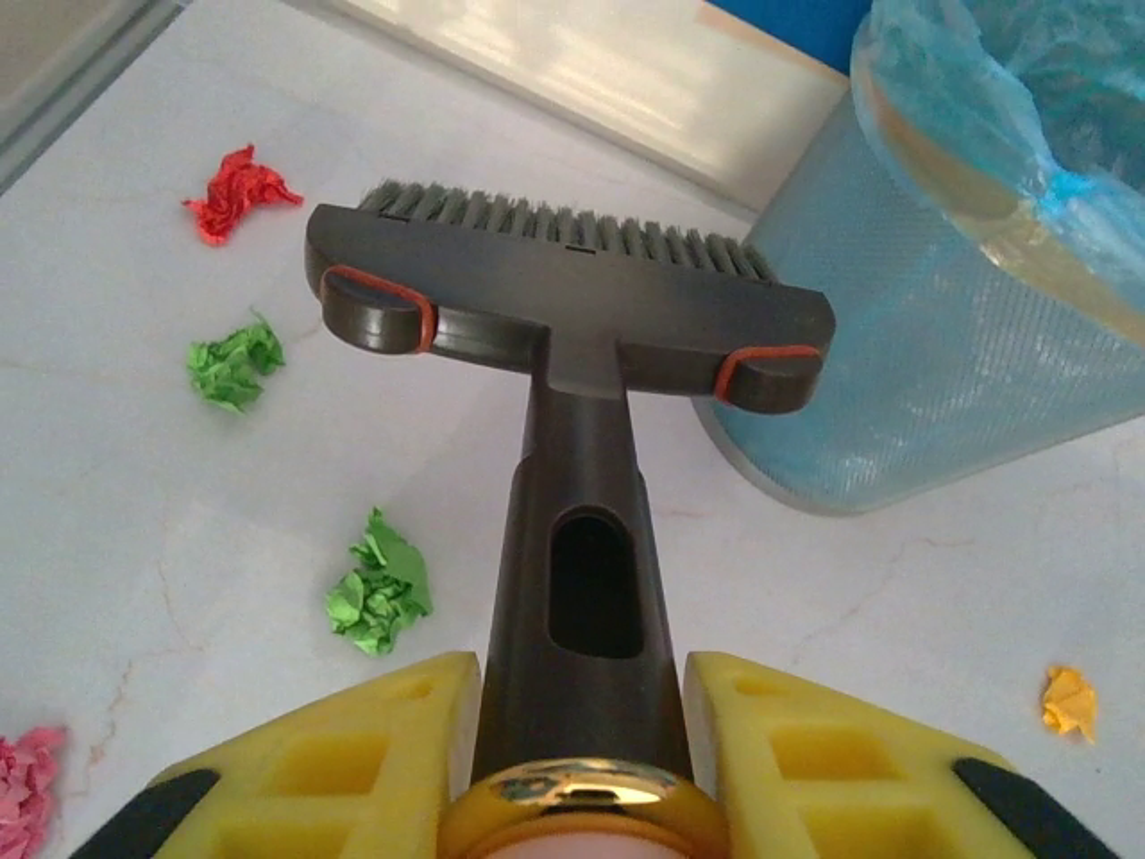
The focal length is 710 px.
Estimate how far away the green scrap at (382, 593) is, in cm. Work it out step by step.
Physical span ≈ 5.7 cm
Edges: (354, 643), (410, 546)
Apparent span = √((410 − 354)² + (643 − 546)²) = 112 px
Depth = focal length × physical span ÷ apparent span = 710 × 5.7 ÷ 112 = 36.1 cm
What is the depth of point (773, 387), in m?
0.171
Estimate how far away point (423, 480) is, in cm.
41.9
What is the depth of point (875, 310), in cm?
33.7
